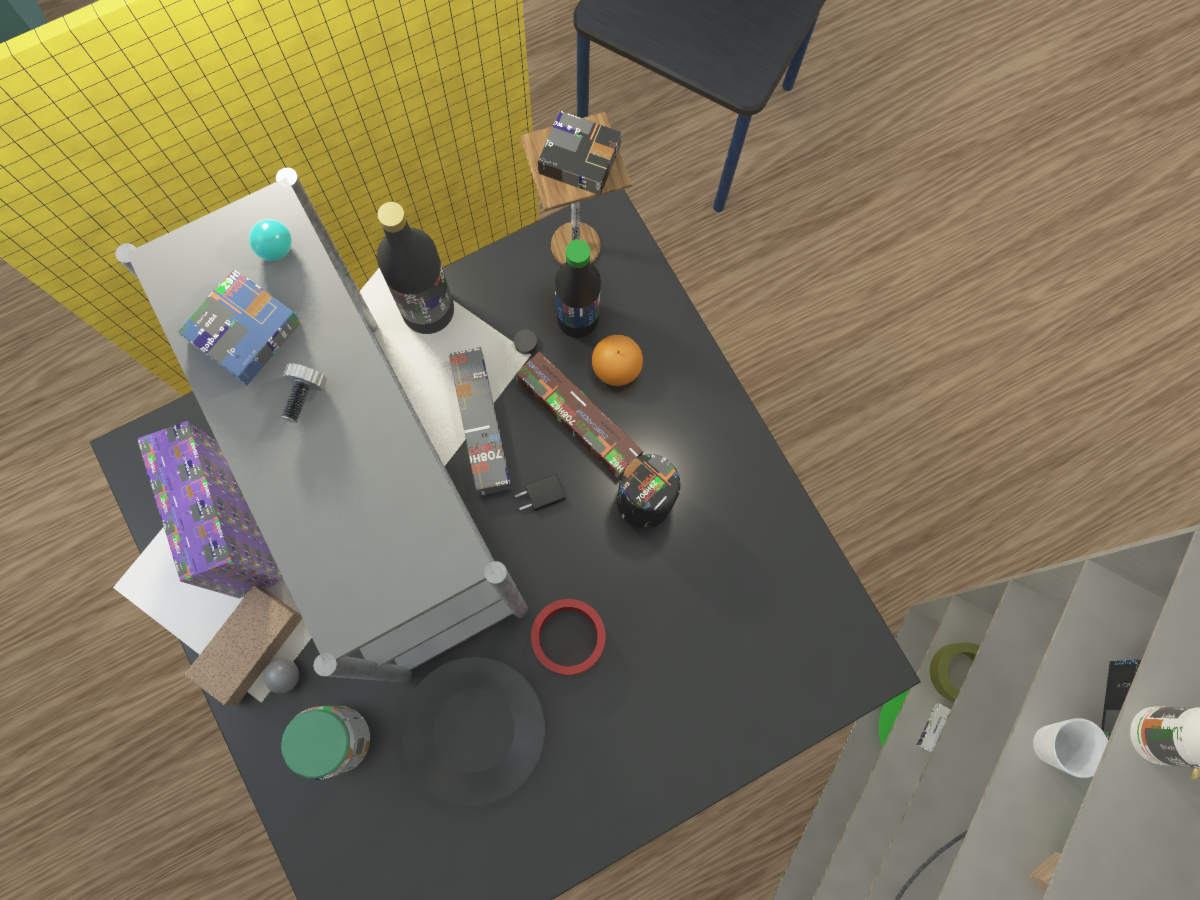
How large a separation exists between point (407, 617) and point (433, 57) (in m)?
1.000

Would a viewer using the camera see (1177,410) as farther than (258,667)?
Yes

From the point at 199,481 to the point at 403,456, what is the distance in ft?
1.165

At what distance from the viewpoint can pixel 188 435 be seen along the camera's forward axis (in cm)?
121.6

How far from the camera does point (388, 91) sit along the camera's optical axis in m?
1.616

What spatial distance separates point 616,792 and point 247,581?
1.781ft

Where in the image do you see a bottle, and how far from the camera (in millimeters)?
[577, 292], 1330 millimeters

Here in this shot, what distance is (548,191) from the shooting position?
1256 mm

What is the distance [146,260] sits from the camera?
3.364 ft

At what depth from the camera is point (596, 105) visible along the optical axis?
2.584 metres

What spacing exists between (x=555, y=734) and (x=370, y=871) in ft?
0.938

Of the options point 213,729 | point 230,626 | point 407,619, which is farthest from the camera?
point 213,729

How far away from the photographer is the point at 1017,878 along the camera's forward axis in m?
1.400

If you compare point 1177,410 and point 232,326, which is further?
point 1177,410

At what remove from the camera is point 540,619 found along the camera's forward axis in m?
1.339

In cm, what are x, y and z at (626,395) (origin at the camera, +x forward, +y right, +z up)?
(146.2, 3.7, 7.7)

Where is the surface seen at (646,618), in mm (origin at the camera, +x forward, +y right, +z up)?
(1390, 62, -226)

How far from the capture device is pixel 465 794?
131.8cm
